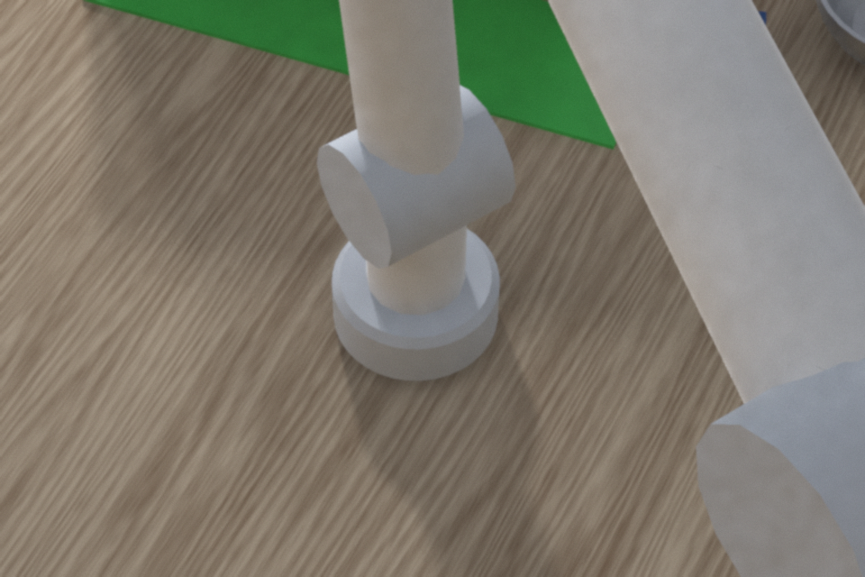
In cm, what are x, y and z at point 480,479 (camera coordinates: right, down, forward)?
(2.3, 9.0, 99.3)

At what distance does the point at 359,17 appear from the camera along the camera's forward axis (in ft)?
2.846

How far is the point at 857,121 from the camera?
3.697 feet

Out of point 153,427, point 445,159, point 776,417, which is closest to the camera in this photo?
point 776,417

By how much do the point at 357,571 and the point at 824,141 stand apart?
0.486 meters

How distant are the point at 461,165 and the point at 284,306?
0.160 meters

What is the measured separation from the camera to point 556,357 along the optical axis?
103.5 cm

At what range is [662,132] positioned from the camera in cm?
52.5

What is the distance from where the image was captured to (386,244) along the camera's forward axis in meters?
0.932

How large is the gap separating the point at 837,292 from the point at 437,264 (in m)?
0.495

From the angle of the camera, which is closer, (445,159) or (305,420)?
(445,159)

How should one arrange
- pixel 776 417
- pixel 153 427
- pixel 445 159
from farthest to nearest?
pixel 153 427 > pixel 445 159 > pixel 776 417

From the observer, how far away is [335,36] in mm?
1157

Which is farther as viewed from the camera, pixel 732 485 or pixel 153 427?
pixel 153 427

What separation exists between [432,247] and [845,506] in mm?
522

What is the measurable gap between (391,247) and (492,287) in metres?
0.101

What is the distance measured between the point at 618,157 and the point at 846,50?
137 millimetres

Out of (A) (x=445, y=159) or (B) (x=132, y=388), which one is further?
(B) (x=132, y=388)

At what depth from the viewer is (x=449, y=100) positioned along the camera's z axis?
2.974 ft

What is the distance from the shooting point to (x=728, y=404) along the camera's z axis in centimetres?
101.9

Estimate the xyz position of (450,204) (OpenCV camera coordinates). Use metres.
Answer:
(0.008, -0.038, 0.936)

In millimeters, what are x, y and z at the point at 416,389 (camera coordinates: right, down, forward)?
(-8, 49, 1023)

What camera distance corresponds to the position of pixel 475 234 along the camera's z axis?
1040 mm
